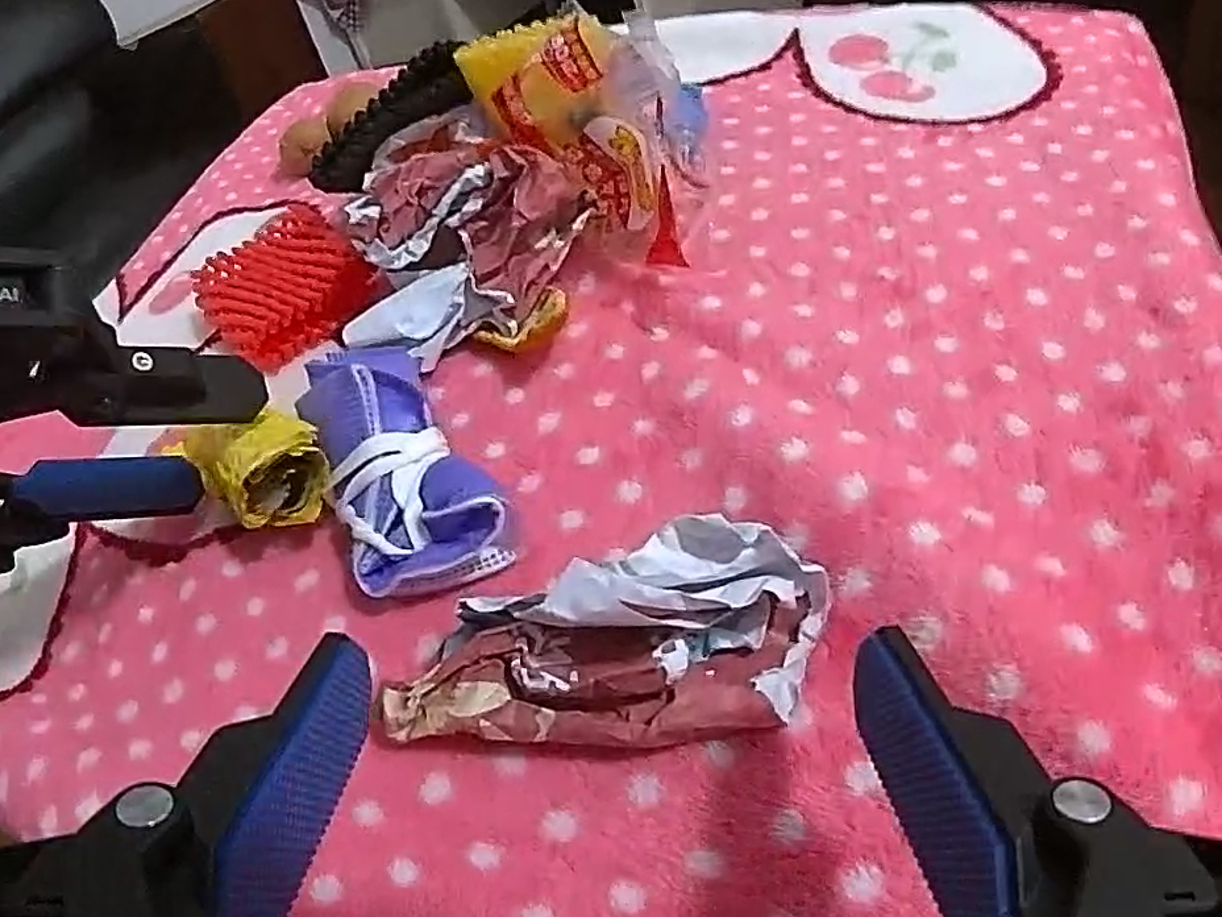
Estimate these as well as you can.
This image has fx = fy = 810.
- Which way, right or left, should you tell someone standing in front of the camera and facing it to turn so the yellow bag at (262, 469) is straight ahead?
[a] right
[b] left
- [a]
- Is the yellow bag at (262, 469) neither left of the centre nor in the exact middle of the photo?
[a] no
[b] yes
- [a]
